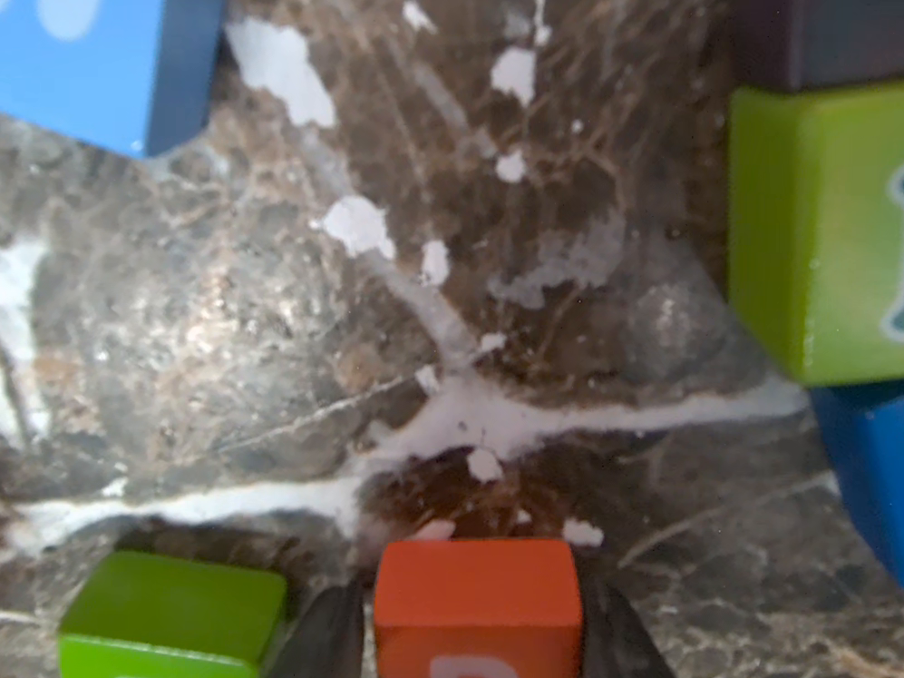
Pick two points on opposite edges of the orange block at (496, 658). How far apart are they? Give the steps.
Physical span: about 2.7 cm
Edge pixels: (376, 658), (578, 659)
Span in the image = sqrt((578 - 376)^2 + (659 - 658)^2) = 202 px
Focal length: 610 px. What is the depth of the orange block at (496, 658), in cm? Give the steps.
Depth = focal length * physical span / span in the image = 610 * 2.7 / 202 = 8.2 cm
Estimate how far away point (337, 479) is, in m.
0.093
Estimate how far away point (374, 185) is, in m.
0.078
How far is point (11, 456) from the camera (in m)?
0.093
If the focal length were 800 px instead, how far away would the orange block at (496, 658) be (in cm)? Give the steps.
Depth = focal length * physical span / span in the image = 800 * 2.7 / 202 = 10.7 cm
